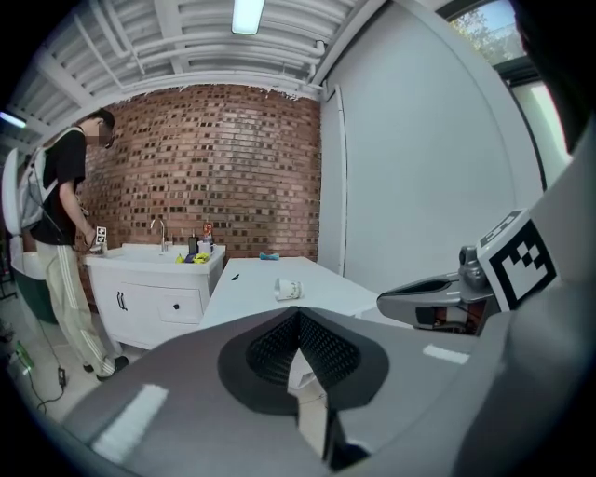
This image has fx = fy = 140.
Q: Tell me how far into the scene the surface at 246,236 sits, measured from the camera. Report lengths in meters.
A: 1.134m.
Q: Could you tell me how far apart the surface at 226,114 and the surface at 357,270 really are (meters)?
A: 1.721m.
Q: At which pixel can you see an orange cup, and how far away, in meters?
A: Not in this picture.
